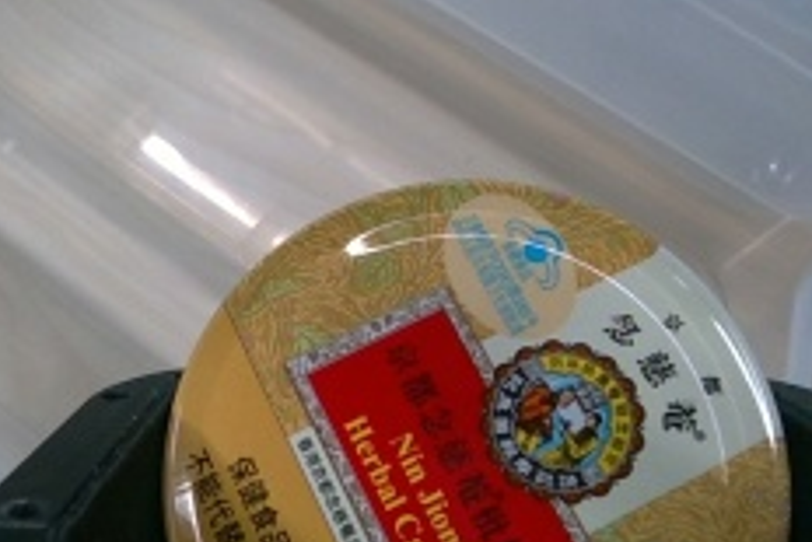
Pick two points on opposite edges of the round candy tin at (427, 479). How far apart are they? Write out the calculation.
Physical size ~ 6.4 cm
Endpoints: (169, 479), (785, 479)
Size in pixels = 785 - 169 = 616 px
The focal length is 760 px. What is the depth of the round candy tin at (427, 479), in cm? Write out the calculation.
Distance = focal length * physical size / size in pixels = 760 * 6.4 / 616 = 7.9 cm
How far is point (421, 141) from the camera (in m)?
0.267
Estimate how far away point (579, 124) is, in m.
0.270
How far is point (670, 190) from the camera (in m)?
0.263
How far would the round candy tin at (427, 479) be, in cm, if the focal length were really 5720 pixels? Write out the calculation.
Distance = focal length * physical size / size in pixels = 5720 * 6.4 / 616 = 59.4 cm
